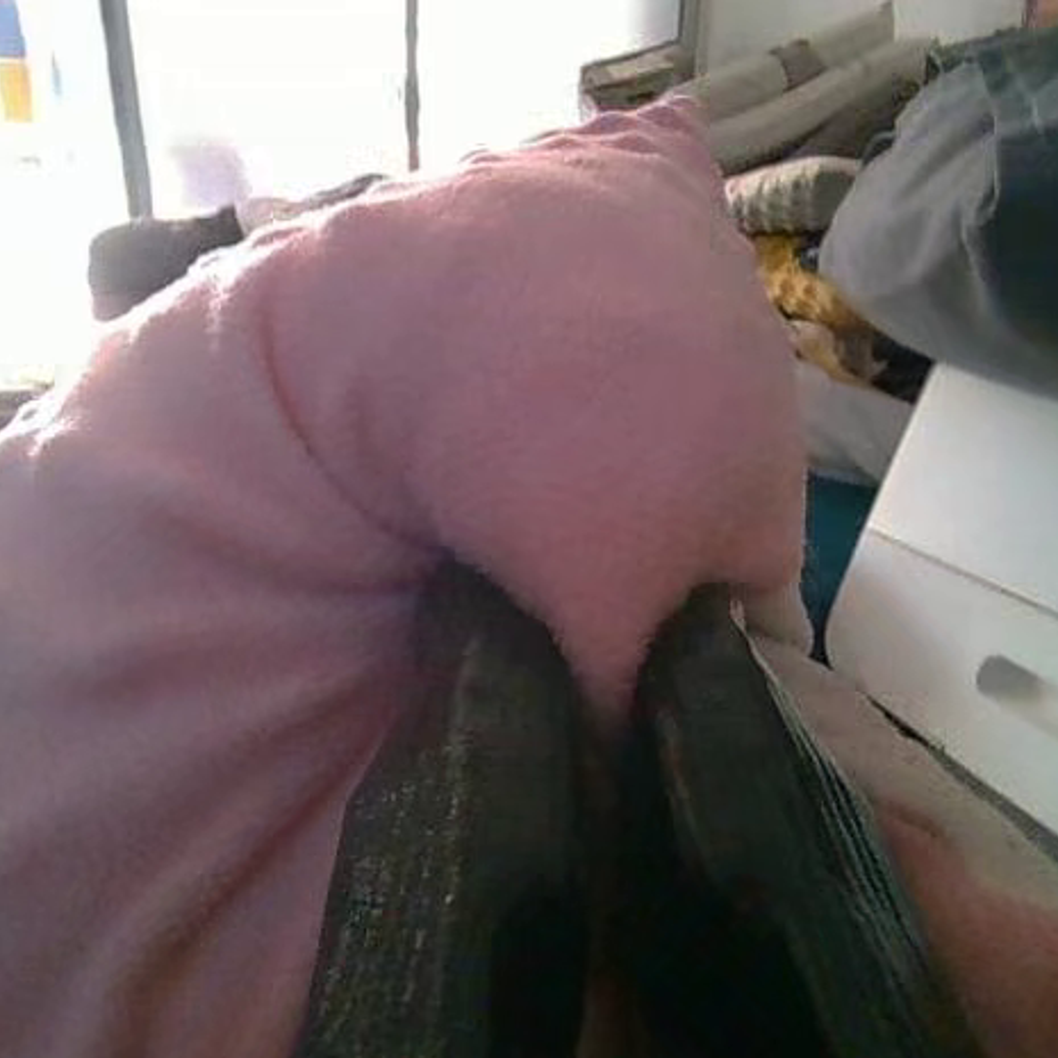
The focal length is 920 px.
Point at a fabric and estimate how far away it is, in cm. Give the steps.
Location: (797, 194)
Endpoints: (792, 160), (792, 233)
Apparent size = 233 - 160 = 73 px
Physical size ≈ 6.3 cm
Depth = focal length · physical size / apparent size = 920 · 6.3 / 73 = 79.4 cm
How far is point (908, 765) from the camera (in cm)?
7.9
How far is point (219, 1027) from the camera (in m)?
0.073
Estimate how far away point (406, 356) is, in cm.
8.8
